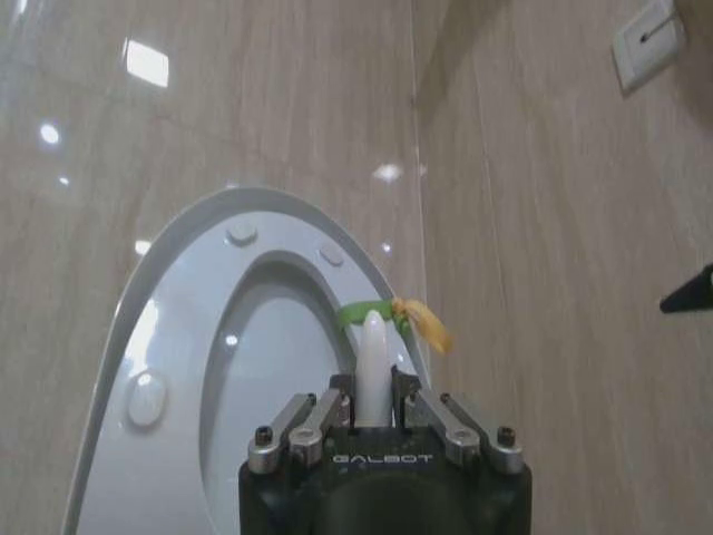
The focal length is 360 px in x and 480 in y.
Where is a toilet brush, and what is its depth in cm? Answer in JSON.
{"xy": [373, 368], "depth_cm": 19.0}
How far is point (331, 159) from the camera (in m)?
0.990
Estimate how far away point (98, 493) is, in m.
0.296
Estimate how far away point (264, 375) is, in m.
0.471
